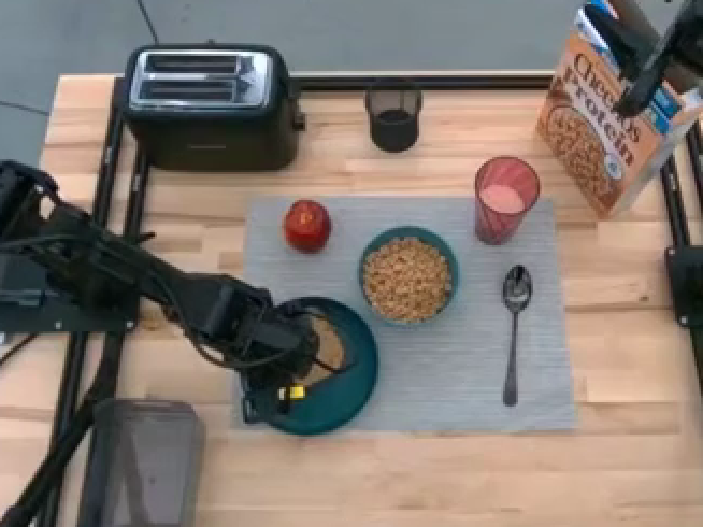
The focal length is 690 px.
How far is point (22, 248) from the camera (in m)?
0.665
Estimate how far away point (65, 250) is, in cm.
66.1
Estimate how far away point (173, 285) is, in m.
0.736
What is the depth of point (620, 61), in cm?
63.8
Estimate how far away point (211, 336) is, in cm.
75.6
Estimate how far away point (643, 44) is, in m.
0.594
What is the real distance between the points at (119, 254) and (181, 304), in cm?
8.7
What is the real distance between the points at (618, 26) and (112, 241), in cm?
53.1
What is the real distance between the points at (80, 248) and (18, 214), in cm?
7.9
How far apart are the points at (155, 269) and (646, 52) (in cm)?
53.1
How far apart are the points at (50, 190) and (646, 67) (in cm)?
57.6
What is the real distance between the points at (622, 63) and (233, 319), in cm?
49.5
